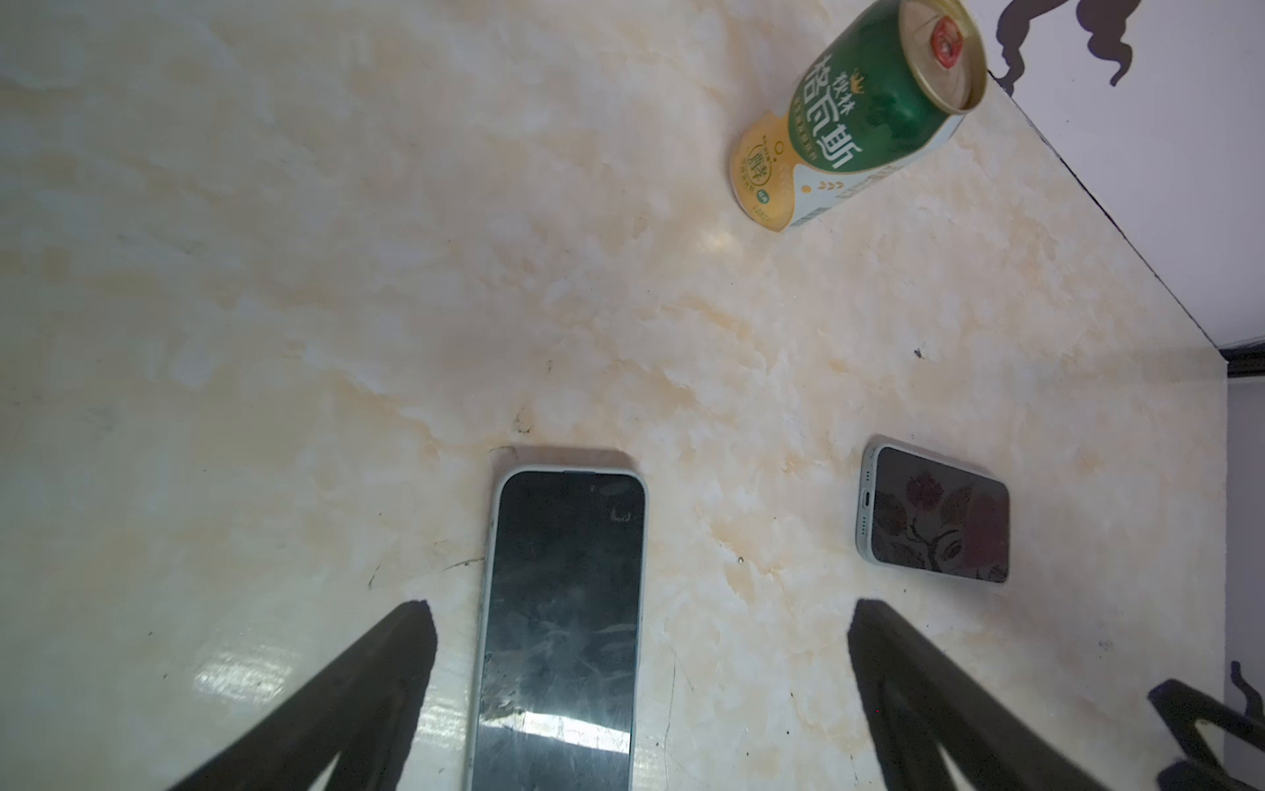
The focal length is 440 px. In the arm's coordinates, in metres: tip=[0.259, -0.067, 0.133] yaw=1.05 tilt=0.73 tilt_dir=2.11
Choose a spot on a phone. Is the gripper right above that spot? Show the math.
Phone: pixel (555, 679)
Where the gripper would land: (534, 537)
Error right in the image ≈ 0.012 m
Error up in the image ≈ -0.059 m
Image right, in the arm's axes = (cos(yaw), sin(yaw)) = (cos(1.05), sin(1.05)) = (0.498, 0.867)
Image up, in the arm's axes = (-sin(yaw), cos(yaw)) = (-0.867, 0.498)
Move = error right × image right + error up × image up = 0.012 × (0.498, 0.867) + (-0.059) × (-0.867, 0.498) = (0.057, -0.019) m
Goal = tip + move = (0.259, -0.067) + (0.057, -0.019) = (0.316, -0.086) m
Length of the move = √(0.057² + (-0.019)²) = 0.060 m
Lined up (within 0.02 m)? 0.060 ≥ 0.02, so no
